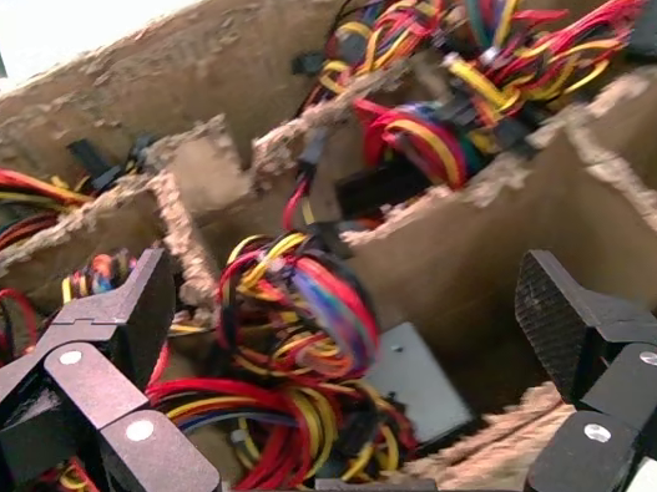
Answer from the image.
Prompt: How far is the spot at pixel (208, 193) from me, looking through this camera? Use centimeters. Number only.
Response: 28.6

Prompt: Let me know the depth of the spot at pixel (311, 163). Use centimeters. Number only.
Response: 26.6

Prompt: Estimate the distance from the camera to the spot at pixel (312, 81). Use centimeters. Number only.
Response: 33.7

